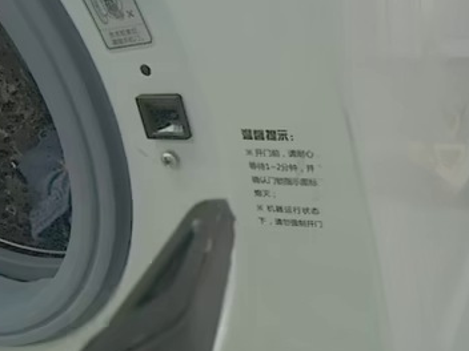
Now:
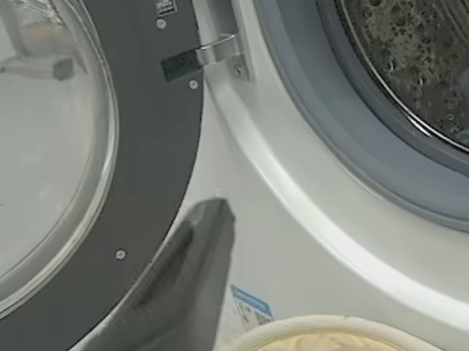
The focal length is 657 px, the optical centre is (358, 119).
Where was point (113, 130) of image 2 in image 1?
out of view
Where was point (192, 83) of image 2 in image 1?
out of view
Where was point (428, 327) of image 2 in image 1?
out of view
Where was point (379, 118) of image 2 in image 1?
out of view
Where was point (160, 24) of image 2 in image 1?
out of view
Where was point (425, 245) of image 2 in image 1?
out of view
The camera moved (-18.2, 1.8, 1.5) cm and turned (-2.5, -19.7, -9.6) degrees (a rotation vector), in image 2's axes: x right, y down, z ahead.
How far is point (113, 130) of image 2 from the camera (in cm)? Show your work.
Match in image 1: out of view, so can't triangulate
Depth by eye ≈ 49.7 cm
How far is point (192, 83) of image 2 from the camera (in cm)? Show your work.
Match in image 1: out of view, so can't triangulate
Depth by eye ≈ 54.2 cm
